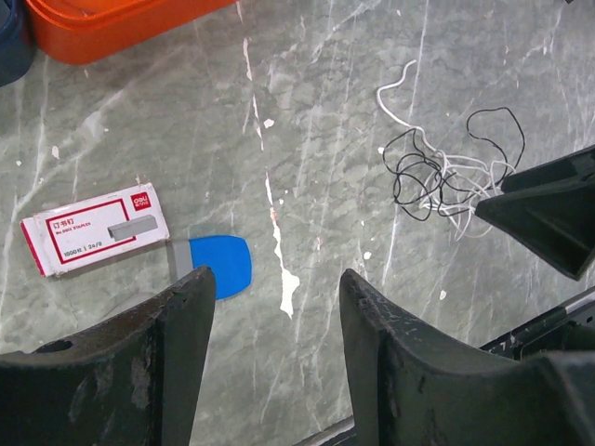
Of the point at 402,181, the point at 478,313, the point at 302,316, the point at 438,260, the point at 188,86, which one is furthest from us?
the point at 478,313

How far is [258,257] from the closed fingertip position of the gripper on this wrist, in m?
0.155

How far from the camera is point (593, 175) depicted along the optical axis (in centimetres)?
22.9

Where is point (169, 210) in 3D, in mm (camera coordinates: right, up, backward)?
(-86, 8, -270)

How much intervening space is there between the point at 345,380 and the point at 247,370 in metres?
0.094

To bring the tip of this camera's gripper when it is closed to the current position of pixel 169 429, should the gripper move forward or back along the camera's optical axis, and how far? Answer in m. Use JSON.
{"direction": "back", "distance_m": 0.054}

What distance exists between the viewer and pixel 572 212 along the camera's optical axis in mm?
248

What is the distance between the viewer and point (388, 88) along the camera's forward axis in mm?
365

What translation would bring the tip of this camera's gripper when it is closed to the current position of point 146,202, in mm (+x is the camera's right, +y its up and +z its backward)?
(-86, 31, -99)

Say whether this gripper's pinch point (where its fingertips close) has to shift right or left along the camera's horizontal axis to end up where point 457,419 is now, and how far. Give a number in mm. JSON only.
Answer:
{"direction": "right", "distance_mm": 29}

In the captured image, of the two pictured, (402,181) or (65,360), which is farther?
(402,181)

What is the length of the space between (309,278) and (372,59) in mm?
200

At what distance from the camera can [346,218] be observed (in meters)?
0.343

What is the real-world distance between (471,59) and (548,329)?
13.15 inches

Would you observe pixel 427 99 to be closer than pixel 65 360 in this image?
No

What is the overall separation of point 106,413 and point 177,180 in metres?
0.223

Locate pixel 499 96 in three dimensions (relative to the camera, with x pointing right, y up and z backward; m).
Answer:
(0.225, 0.141, -0.447)

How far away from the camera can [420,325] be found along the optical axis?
0.092 m

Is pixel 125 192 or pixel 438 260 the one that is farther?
pixel 438 260

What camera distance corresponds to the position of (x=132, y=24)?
22.4 centimetres

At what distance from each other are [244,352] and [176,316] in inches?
8.35

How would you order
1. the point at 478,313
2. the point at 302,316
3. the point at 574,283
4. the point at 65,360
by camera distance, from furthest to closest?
1. the point at 574,283
2. the point at 478,313
3. the point at 302,316
4. the point at 65,360

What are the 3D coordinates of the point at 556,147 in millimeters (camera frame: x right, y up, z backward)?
(326, 95, -505)

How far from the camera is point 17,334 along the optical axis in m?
0.227

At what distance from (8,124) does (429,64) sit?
351 millimetres

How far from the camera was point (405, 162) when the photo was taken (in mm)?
377

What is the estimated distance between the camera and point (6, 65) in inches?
7.93
